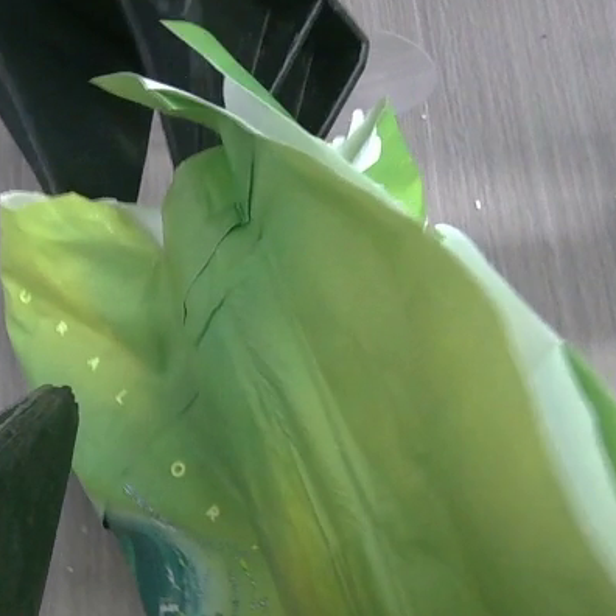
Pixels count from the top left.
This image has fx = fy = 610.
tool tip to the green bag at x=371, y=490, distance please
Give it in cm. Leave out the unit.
5.3
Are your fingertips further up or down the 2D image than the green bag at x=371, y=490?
up
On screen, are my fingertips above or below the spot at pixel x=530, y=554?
above
